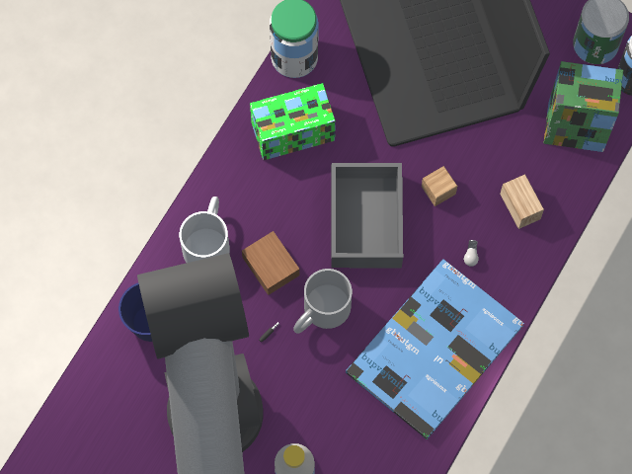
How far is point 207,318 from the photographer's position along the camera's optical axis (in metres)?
2.313

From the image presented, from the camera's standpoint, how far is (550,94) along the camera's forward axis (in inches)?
118.46

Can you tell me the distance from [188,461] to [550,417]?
1579 mm

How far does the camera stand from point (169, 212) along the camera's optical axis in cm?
294.2

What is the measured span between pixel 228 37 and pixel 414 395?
1453 mm

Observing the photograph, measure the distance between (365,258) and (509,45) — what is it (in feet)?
1.352

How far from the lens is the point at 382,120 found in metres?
2.980

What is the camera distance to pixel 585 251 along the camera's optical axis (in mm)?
3919

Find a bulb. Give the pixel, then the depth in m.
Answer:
(471, 254), 2.898 m

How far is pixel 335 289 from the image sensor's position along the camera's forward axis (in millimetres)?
2898

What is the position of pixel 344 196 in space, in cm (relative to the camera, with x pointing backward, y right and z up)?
(-294.9, 4.4, 6.4)

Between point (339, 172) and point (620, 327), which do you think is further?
point (620, 327)

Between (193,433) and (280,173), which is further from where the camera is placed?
(280,173)

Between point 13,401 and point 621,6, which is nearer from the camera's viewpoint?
point 621,6

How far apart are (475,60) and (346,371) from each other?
55.4 centimetres

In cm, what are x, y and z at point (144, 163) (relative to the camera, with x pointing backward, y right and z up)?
(-398.0, -36.2, 15.5)

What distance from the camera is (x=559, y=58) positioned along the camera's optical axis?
3029 millimetres

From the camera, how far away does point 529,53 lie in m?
2.868
